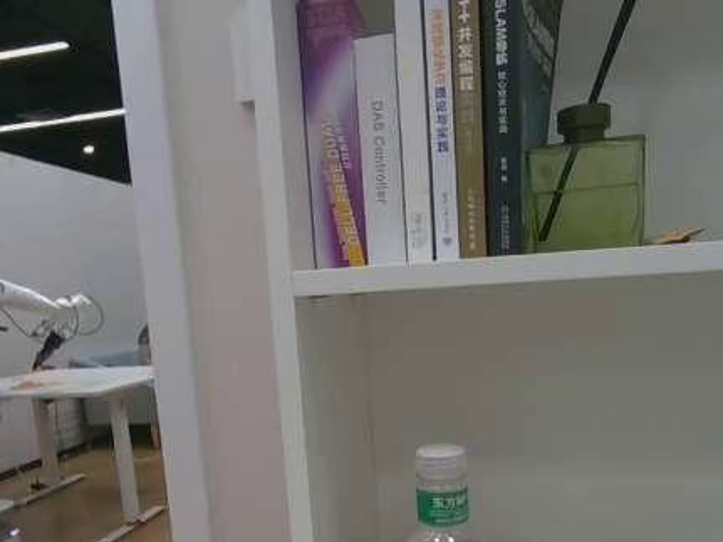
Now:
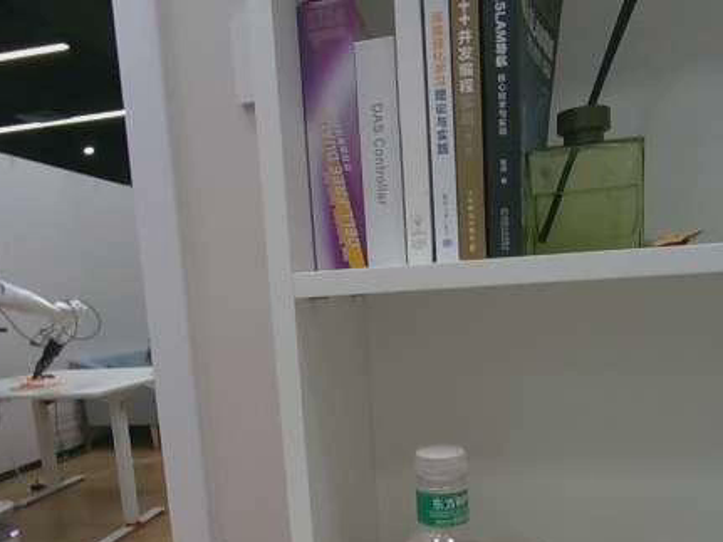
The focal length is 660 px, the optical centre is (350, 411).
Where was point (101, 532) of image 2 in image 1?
[101, 531]
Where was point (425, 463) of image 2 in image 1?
[425, 462]
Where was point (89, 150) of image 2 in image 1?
[89, 148]
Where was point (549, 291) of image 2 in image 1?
[549, 289]
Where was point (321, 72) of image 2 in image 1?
[321, 71]
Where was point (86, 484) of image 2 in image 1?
[86, 483]
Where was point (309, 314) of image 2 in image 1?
[309, 313]
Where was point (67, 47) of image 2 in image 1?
[67, 46]
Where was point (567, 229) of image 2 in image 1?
[568, 227]
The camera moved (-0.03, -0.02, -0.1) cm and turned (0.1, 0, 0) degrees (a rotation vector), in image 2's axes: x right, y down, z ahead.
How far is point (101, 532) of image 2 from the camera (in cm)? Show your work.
Same point in image 1: (101, 531)
Lens distortion: small
Corrected for the turn = (101, 531) rotated by (-0.1, 0, 0) degrees = (101, 532)
Parallax in x = 101 − 101 = 0 px, too small to triangulate
Estimated depth ≈ 327.5 cm
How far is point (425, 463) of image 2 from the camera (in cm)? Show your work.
Same point in image 1: (425, 462)
Lens distortion: small
Corrected for the turn = (425, 462) rotated by (-0.1, 0, 0) degrees = (425, 463)
Parallax in x = 425 − 425 = 0 px, too small to triangulate
Estimated depth ≈ 51.0 cm
